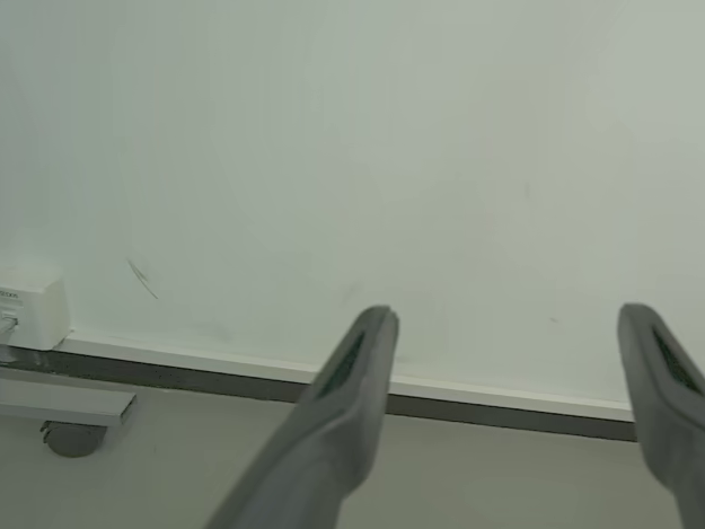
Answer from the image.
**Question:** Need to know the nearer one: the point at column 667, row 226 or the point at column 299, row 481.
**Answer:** The point at column 299, row 481.

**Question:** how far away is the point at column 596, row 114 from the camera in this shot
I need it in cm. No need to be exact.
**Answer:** 55 cm.

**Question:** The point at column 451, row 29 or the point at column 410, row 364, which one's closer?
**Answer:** The point at column 451, row 29.

